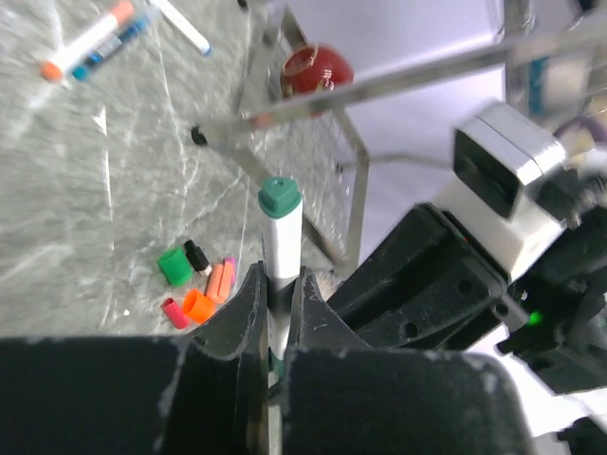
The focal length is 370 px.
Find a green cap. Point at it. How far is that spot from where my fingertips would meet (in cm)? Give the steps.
Where the fingertips would meet: at (287, 274), depth ≈ 14.9 cm
Green cap: at (280, 197), depth ≈ 10.0 cm
Forward = object depth - fingertip depth = 10.0 - 14.9 = -4.9 cm
Right of the fingertips ≈ 0.0 cm
Down from the fingertips ≈ -2.6 cm
Distance = √(forward² + right² + down²) = √((-4.9)² + 0.0² + (-2.6)²) = 5.5 cm
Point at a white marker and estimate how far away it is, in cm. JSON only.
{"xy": [282, 252], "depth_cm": 11.4}
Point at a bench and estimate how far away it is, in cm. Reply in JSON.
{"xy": [77, 190], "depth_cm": 28.0}
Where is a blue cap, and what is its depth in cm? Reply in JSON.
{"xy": [81, 72], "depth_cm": 28.8}
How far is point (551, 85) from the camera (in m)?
0.320
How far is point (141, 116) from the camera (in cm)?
34.7
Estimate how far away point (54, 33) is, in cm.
28.0
